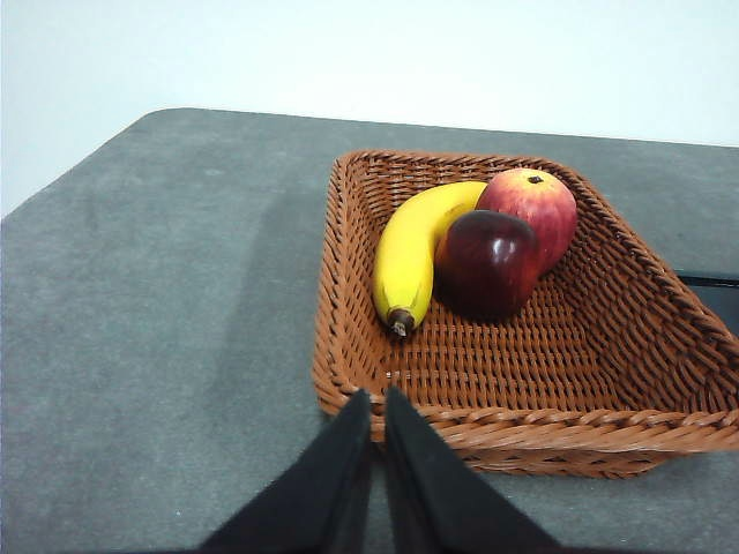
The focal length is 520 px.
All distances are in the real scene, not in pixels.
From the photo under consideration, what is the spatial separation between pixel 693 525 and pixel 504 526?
217 mm

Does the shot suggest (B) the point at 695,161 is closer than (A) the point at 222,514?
No

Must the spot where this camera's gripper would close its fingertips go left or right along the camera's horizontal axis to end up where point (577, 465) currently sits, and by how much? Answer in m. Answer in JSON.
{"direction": "right", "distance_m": 0.089}

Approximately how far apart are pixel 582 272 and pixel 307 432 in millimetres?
210

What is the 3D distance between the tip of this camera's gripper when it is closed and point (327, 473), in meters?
0.04

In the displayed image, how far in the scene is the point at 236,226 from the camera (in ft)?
1.43

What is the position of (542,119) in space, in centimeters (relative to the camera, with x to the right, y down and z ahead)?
(22.3, -21.5, 71.6)

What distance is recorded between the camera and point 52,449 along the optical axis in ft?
0.80

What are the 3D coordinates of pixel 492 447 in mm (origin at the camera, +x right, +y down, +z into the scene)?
(41, 62, 191)

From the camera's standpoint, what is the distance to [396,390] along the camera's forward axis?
0.12m

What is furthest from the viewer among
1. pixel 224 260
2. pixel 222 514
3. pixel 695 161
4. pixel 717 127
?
pixel 717 127

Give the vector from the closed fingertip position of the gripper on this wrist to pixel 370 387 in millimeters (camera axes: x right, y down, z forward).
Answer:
(-5, 25, 136)

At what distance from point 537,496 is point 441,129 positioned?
1.811 feet

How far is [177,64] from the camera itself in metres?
0.67

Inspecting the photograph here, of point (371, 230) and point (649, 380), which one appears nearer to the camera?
point (649, 380)

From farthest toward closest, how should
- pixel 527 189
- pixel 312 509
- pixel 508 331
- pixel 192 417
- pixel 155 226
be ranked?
1. pixel 155 226
2. pixel 527 189
3. pixel 508 331
4. pixel 192 417
5. pixel 312 509

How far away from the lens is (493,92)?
2.283 feet

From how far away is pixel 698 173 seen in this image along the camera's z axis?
0.62 m

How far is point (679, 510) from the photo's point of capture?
238mm

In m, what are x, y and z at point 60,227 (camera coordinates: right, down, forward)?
(-0.250, -0.039, 0.415)

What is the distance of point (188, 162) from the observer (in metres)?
0.55

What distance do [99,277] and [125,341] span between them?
77 mm

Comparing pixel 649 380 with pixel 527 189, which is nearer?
pixel 649 380

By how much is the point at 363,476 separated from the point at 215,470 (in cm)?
16.3

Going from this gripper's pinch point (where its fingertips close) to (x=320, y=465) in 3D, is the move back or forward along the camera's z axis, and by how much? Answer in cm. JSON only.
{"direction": "back", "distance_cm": 3.7}

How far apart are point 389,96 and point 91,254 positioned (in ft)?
1.47

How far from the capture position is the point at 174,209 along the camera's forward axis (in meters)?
0.46
